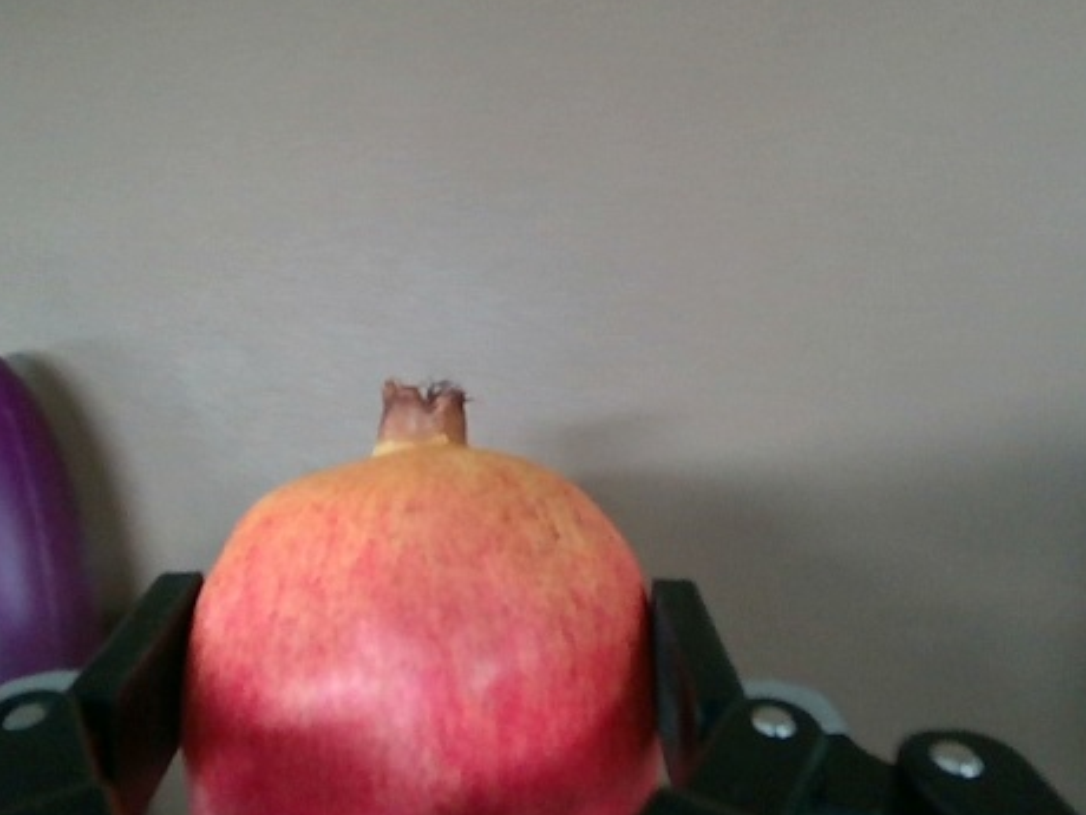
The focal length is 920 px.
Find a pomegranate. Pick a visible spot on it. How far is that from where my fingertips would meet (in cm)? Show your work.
Where the fingertips would meet: pixel (434, 610), depth ≈ 16.4 cm
Pomegranate: pixel (419, 664), depth ≈ 12.0 cm
Forward = object depth − fingertip depth = 12.0 − 16.4 = -4.4 cm
Right of the fingertips ≈ 0.1 cm
Down from the fingertips ≈ -0.9 cm
Total distance = √(forward² + right² + down²) = √((-4.4)² + 0.1² + (-0.9)²) = 4.5 cm
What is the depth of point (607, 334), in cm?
23.3
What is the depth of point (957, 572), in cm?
20.7
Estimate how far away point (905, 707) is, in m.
0.205
